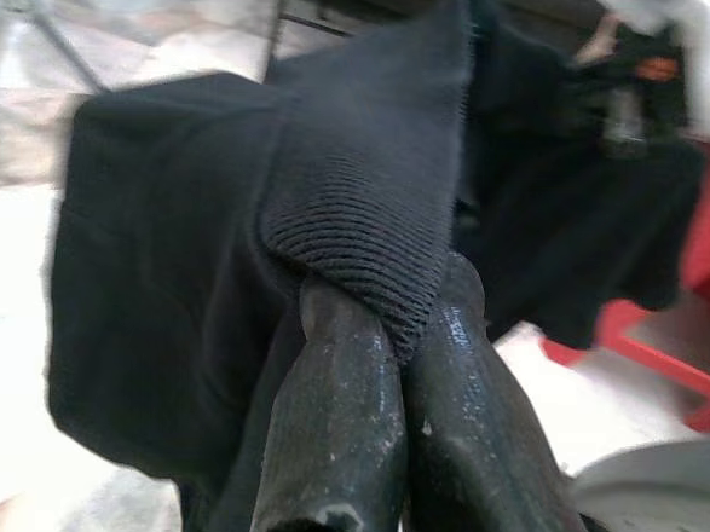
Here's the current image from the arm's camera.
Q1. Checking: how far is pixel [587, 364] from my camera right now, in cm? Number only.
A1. 89.8

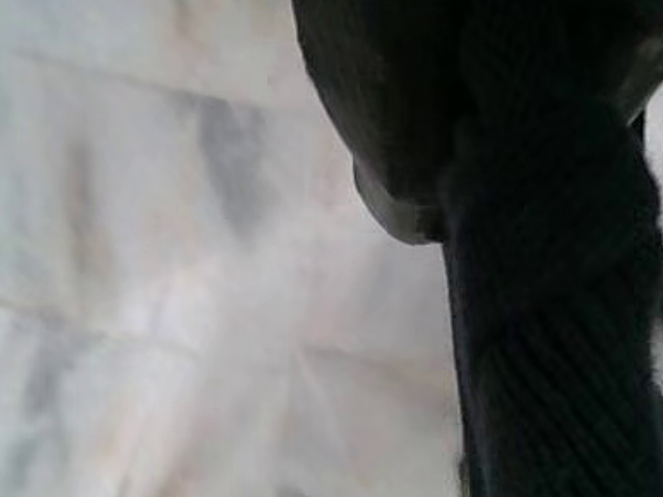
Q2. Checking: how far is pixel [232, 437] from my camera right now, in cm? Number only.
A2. 80.5

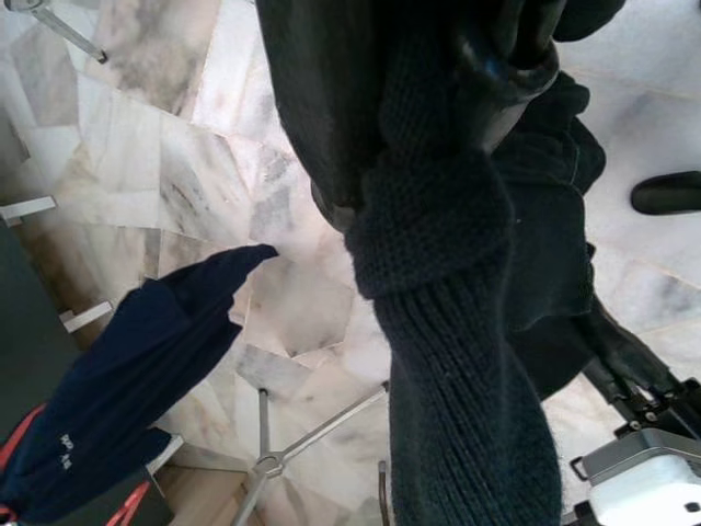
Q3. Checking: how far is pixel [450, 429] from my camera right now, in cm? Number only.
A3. 6.2

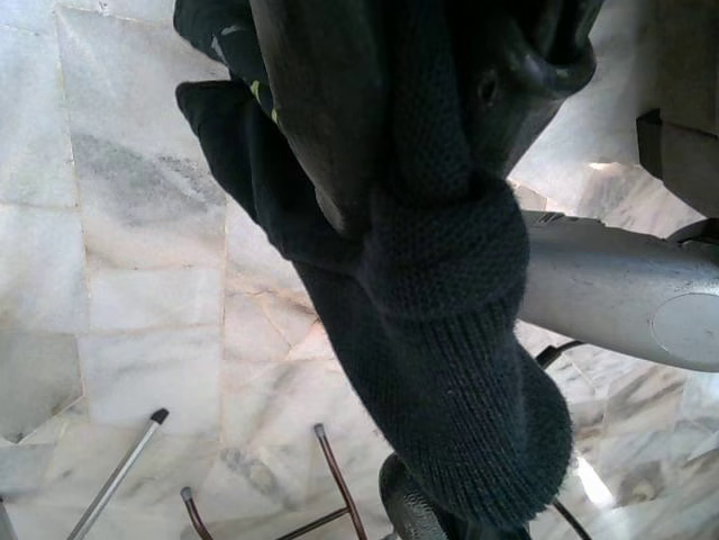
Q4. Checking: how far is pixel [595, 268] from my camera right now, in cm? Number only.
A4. 27.5

